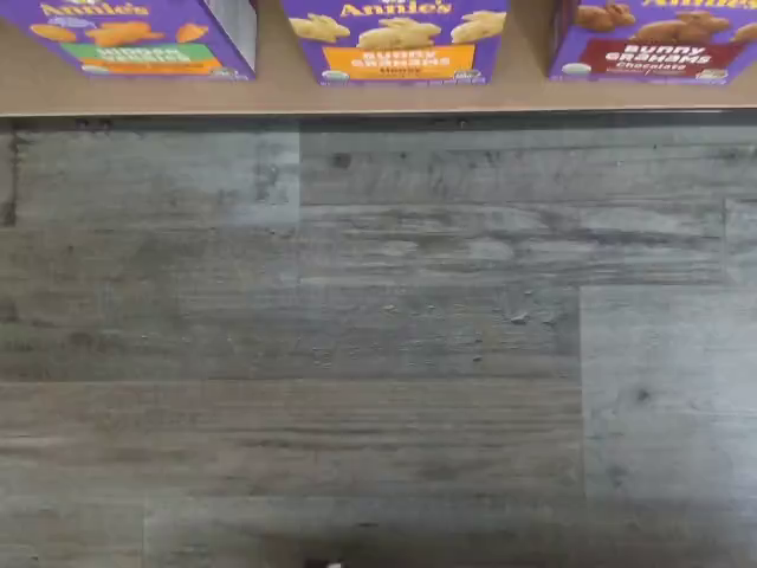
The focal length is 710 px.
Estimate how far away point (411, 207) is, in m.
0.64
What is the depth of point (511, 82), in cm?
57.2
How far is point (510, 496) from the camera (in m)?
0.62
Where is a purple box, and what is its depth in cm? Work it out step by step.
Location: (169, 38)
Endpoints: (38, 40), (254, 40)
Apparent span = 254 - 38 = 216 px
True span ≈ 15.3 cm
Depth = focal length * true span / apparent span = 710 * 15.3 / 216 = 50.3 cm
